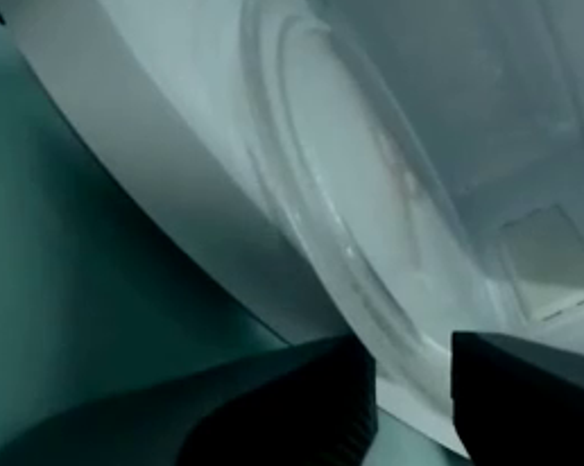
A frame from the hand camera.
Measured from the camera, the farther of the spot at pixel (438, 451) and the spot at pixel (159, 301) is the spot at pixel (438, 451).
The 3D distance between the spot at pixel (537, 28) and the spot at pixel (159, 301) comes to 33.8 centimetres.
The straight-line distance between the spot at pixel (419, 114) and the spot at pixel (107, 91) is 28.7 centimetres.
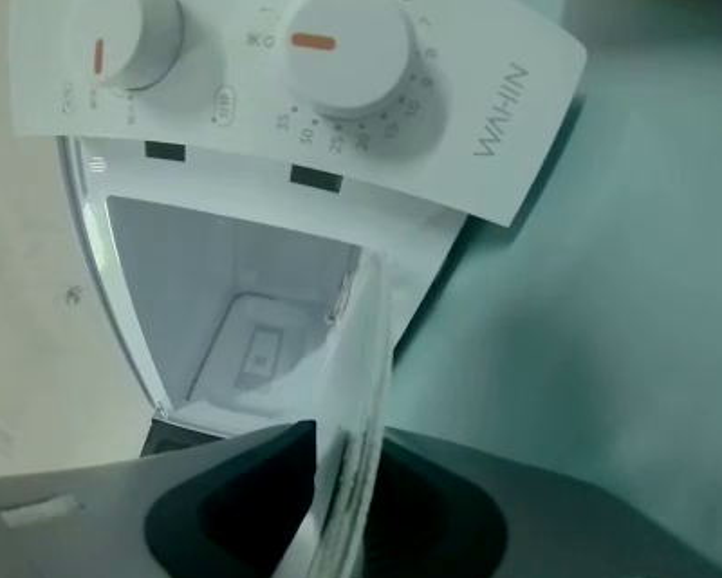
Measured from the camera, the farther of the spot at pixel (477, 315) and the control panel near (289, 62) is the spot at pixel (477, 315).
The 3D distance between the spot at pixel (437, 111) and the control panel near (289, 62) comes to 4.9 centimetres.
The straight-line distance between the spot at pixel (477, 315) and the spot at pixel (161, 136) is 16.2 centimetres.
